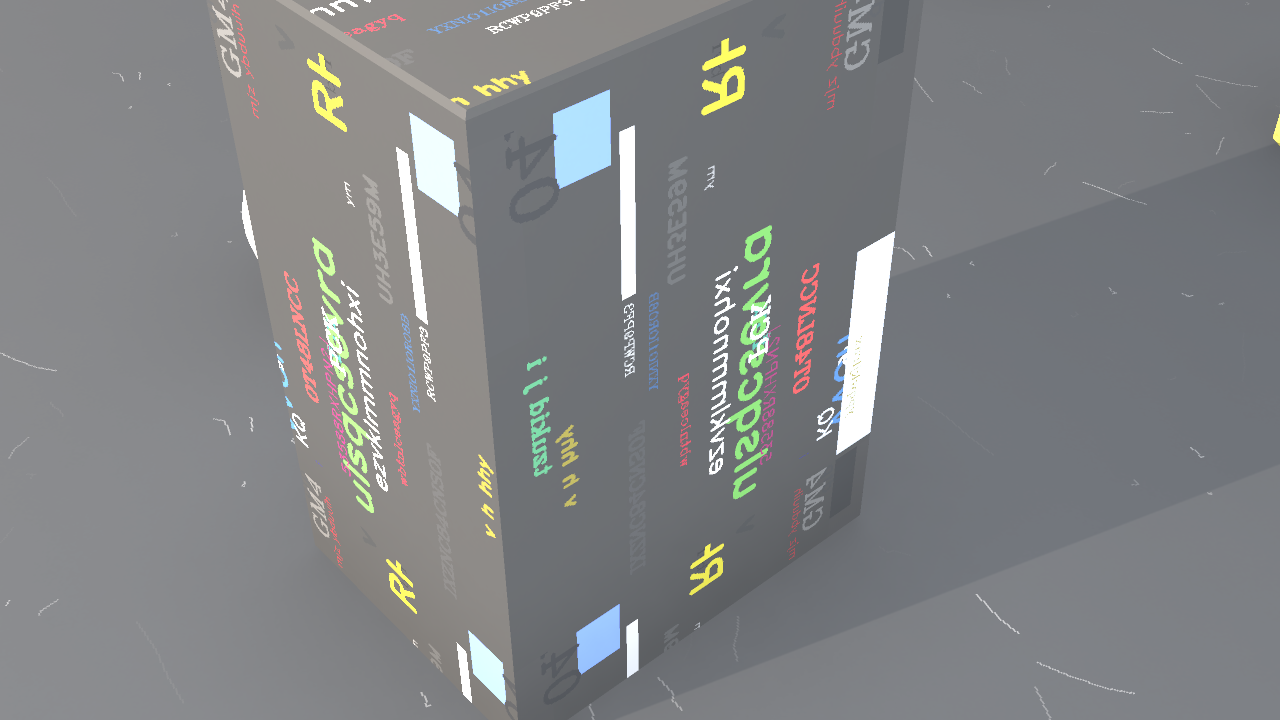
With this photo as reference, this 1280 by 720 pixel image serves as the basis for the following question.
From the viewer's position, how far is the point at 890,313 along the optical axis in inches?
13.36

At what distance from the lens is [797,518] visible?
0.272 m

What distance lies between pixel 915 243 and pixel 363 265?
18.3 cm

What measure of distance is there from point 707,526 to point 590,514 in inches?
1.24

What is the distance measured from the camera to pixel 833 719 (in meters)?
0.253

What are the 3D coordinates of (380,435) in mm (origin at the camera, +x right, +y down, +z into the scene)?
(-40, 12, 234)

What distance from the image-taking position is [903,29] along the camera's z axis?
22.2cm

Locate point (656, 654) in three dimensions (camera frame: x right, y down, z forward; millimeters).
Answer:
(3, 51, 262)

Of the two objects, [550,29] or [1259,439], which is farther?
[1259,439]

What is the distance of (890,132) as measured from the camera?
0.233 metres

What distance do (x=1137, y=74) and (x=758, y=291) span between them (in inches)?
9.47

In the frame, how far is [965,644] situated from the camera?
0.265m

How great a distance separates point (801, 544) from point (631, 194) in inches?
4.03

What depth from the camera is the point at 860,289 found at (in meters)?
0.249

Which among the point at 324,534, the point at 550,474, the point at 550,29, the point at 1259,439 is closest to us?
the point at 550,29

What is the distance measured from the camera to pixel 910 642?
0.871 ft

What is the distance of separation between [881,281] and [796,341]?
20mm

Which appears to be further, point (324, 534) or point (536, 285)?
point (324, 534)

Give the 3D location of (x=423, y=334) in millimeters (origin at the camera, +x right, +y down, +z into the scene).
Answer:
(-30, -3, 206)

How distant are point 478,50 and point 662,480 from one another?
0.264 feet

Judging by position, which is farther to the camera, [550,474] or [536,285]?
[550,474]

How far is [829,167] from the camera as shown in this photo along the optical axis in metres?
0.226

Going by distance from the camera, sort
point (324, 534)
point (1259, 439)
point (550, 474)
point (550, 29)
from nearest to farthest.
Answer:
point (550, 29), point (550, 474), point (324, 534), point (1259, 439)
